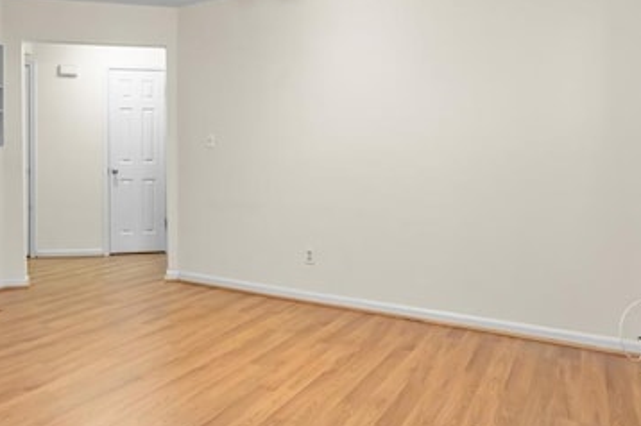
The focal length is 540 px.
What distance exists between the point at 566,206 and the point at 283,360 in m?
1.94

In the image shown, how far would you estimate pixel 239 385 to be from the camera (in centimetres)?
279

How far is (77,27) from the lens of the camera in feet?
14.6

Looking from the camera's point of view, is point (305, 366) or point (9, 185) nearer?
point (305, 366)

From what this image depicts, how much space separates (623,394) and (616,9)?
2.08 metres

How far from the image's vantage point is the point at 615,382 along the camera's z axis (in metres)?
3.07

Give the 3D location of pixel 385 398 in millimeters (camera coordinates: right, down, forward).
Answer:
(287, 869, 2747)

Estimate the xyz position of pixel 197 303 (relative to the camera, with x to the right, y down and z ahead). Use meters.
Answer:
(-0.99, 0.71, 4.28)

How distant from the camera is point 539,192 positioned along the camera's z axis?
11.8ft

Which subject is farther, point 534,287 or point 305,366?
point 534,287

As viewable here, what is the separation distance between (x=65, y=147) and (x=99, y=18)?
193cm

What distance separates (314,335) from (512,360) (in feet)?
3.77

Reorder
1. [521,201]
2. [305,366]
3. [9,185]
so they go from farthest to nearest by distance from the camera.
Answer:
1. [9,185]
2. [521,201]
3. [305,366]

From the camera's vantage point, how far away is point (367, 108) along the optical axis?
4.08 metres

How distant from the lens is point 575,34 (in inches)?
134

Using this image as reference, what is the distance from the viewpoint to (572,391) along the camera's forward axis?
294cm

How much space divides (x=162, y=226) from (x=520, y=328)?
418 centimetres

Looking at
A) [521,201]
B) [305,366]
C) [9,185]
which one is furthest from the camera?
[9,185]

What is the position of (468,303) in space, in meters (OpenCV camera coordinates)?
(0.95, 0.59, 3.89)

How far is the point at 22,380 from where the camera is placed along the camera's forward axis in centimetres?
267

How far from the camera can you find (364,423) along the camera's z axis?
249cm

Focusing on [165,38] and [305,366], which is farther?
[165,38]

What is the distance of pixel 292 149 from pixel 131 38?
1884 mm
